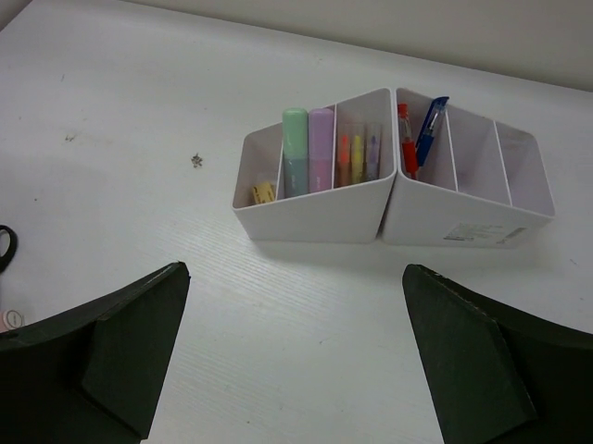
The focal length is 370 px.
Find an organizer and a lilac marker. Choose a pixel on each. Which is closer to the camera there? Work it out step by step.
Organizer: pixel (473, 180), depth ≈ 37.5 cm
Lilac marker: pixel (320, 117), depth ≈ 32.7 cm
Comparison: 32.7 < 37.5
Answer: lilac marker
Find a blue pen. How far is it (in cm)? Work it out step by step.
Pixel: (435, 115)
Edges: (417, 160), (442, 97)
Apparent size = sqrt((442 - 417)^2 + (160 - 97)^2) = 68 px
Physical size ≈ 5.9 cm
Depth = focal length * physical size / apparent size = 370 * 5.9 / 68 = 32.1 cm
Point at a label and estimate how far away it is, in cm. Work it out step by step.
Pixel: (498, 235)
Edges: (450, 232), (516, 236)
Apparent size = sqrt((516 - 450)^2 + (236 - 232)^2) = 66 px
Physical size ≈ 6.3 cm
Depth = focal length * physical size / apparent size = 370 * 6.3 / 66 = 35.3 cm
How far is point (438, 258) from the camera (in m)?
0.378
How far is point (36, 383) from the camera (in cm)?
6.5
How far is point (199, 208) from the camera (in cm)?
43.3
